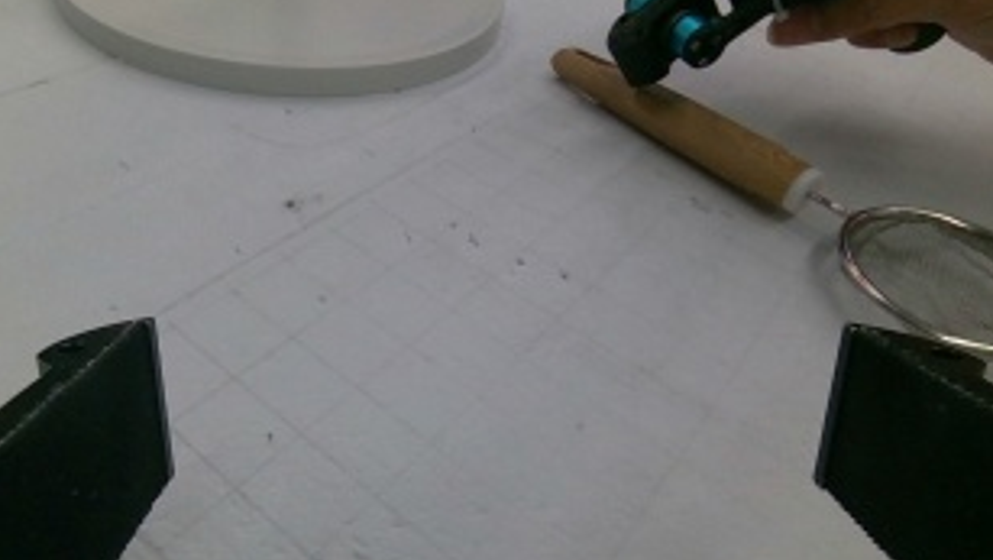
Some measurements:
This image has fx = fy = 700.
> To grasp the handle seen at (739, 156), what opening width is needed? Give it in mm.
Roughly 19 mm
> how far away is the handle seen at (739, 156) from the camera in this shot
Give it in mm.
Roughly 259 mm
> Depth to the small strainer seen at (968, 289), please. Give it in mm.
Roughly 247 mm
